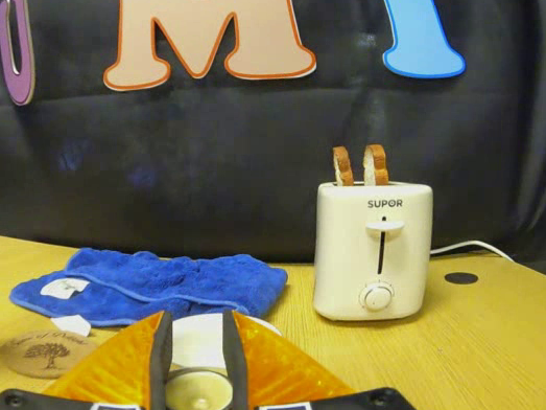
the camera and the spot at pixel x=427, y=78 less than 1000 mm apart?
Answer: Yep.
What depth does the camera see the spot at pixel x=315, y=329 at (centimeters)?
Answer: I'd say 35.8 cm.
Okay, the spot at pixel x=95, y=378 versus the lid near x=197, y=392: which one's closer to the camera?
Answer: It looks like the spot at pixel x=95, y=378 is nearer.
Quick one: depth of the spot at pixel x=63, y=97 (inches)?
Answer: I'd estimate 20.8 in.
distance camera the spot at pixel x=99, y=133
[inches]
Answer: Maybe 21.5 in.
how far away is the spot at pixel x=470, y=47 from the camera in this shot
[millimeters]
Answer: About 489 mm from the camera.
